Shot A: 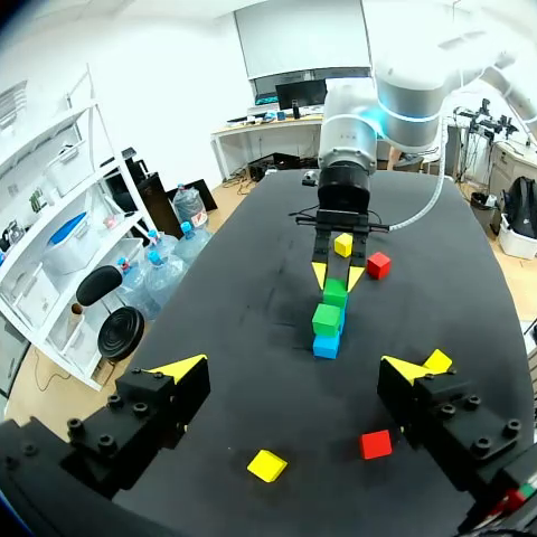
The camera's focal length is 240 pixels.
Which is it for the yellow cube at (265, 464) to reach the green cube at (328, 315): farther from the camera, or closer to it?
farther
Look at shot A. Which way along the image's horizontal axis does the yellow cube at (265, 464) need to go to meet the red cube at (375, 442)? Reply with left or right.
right
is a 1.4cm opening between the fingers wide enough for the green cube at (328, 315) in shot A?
no
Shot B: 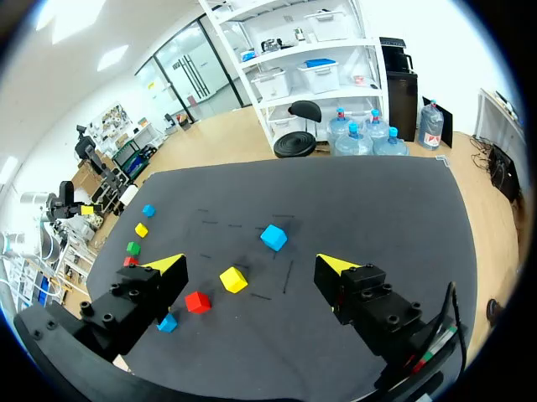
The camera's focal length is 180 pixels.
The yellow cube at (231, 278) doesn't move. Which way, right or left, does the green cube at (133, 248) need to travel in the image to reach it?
right
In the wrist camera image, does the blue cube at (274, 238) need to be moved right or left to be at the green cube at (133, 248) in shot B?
left
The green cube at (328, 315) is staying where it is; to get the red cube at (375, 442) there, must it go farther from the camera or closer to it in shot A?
farther
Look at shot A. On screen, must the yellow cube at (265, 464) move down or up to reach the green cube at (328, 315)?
up
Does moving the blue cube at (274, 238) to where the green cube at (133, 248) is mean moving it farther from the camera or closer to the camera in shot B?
farther
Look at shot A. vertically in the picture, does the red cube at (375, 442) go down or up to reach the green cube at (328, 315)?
up
